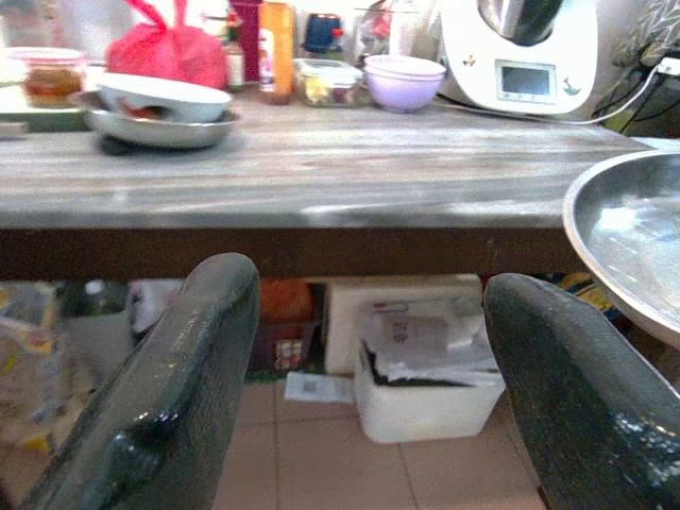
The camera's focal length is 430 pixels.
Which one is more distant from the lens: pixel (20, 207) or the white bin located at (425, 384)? white bin located at (425, 384)
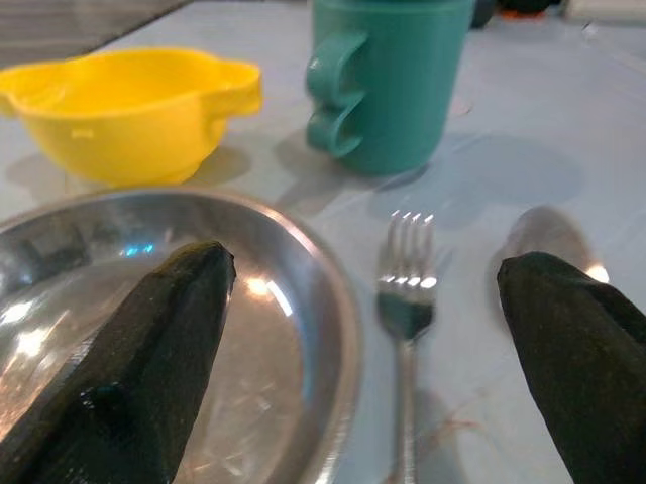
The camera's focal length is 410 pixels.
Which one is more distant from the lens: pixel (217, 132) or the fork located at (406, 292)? pixel (217, 132)
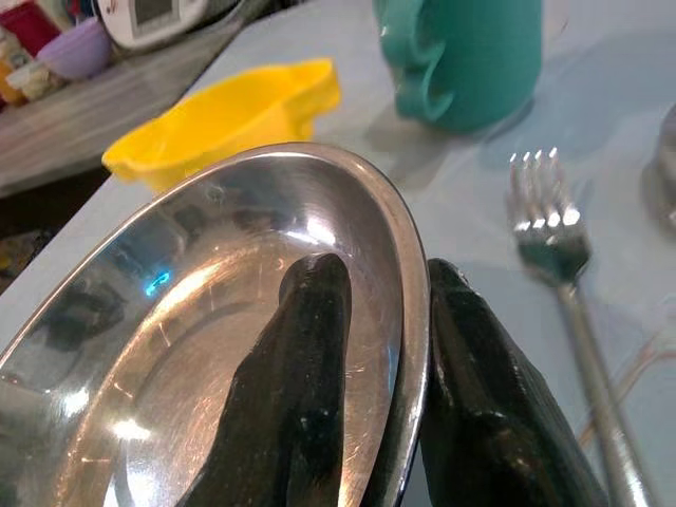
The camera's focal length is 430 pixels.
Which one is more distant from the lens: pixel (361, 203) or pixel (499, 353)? pixel (361, 203)
